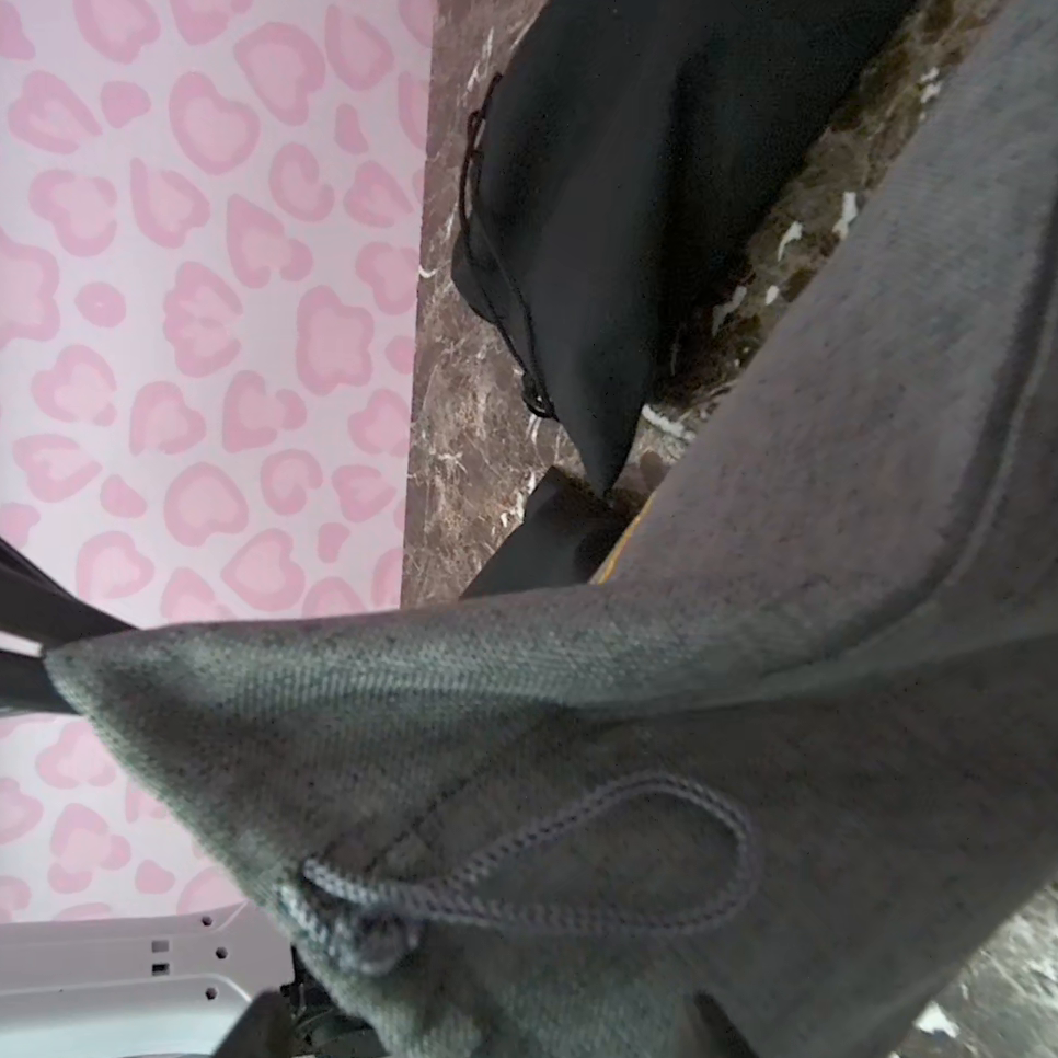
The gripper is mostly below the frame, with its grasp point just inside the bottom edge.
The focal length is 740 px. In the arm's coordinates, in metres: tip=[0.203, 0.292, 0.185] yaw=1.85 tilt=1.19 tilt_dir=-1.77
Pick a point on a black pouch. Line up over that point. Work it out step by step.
Black pouch: pixel (675, 81)
Spot straight below the gripper: (626, 994)
Error right in the picture ≈ -0.100 m (as if seen from straight overhead; perspective puts the point's pixel right of the landing spot)
Error up in the picture ≈ 0.202 m
Picture right, in the arm's axes = (cos(yaw), sin(yaw)) = (cos(1.85), sin(1.85)) = (-0.276, 0.961)
Picture up, in the arm's axes = (-sin(yaw), cos(yaw)) = (-0.961, -0.276)
Move = error right · picture right + error up · picture up = -0.100 · (-0.276, 0.961) + 0.202 · (-0.961, -0.276) = (-0.167, -0.152) m
Target = tip + move = (0.203, 0.292) + (-0.167, -0.152) = (0.036, 0.140) m
Length of the move = √((-0.167)² + (-0.152)²) = 0.226 m
Lined up before moving (within 0.02 m)? 0.226 ≥ 0.02, so no
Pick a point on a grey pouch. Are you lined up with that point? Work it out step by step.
Grey pouch: pixel (493, 894)
Spot straight below the gripper: (626, 994)
Error right in the picture ≈ -0.006 m
Error up in the picture ≈ 0.014 m
Picture right, in the arm's axes = (cos(yaw), sin(yaw)) = (cos(1.85), sin(1.85)) = (-0.276, 0.961)
Picture up, in the arm's axes = (-sin(yaw), cos(yaw)) = (-0.961, -0.276)
Move = error right · picture right + error up · picture up = -0.006 · (-0.276, 0.961) + 0.014 · (-0.961, -0.276) = (-0.012, -0.010) m
Target = tip + move = (0.203, 0.292) + (-0.012, -0.010) = (0.191, 0.282) m
Length of the move = √((-0.012)² + (-0.010)²) = 0.016 m
Lined up (within 0.02 m)? 0.016 < 0.02, so yes
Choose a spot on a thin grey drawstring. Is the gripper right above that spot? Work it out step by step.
Thin grey drawstring: pixel (368, 930)
Spot straight below the gripper: (626, 994)
Error right in the picture ≈ -0.011 m
Error up in the picture ≈ 0.010 m
Picture right, in the arm's axes = (cos(yaw), sin(yaw)) = (cos(1.85), sin(1.85)) = (-0.276, 0.961)
Picture up, in the arm's axes = (-sin(yaw), cos(yaw)) = (-0.961, -0.276)
Move = error right · picture right + error up · picture up = -0.011 · (-0.276, 0.961) + 0.010 · (-0.961, -0.276) = (-0.007, -0.013) m
Target = tip + move = (0.203, 0.292) + (-0.007, -0.013) = (0.196, 0.279) m
Length of the move = √((-0.007)² + (-0.013)²) = 0.015 m
Lined up (within 0.02 m)? 0.015 < 0.02, so yes
